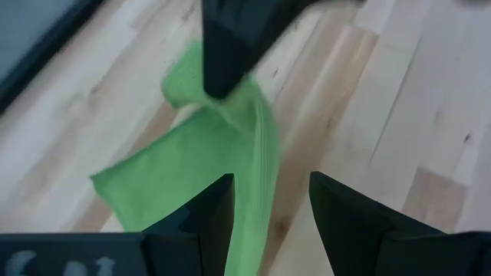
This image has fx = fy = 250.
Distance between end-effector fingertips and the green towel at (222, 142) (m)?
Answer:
0.175 m from the fingertips.
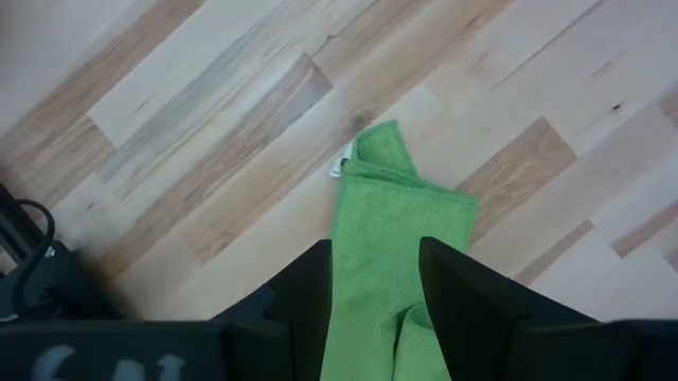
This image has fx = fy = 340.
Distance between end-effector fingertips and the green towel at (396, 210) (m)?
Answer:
0.171 m from the fingertips.
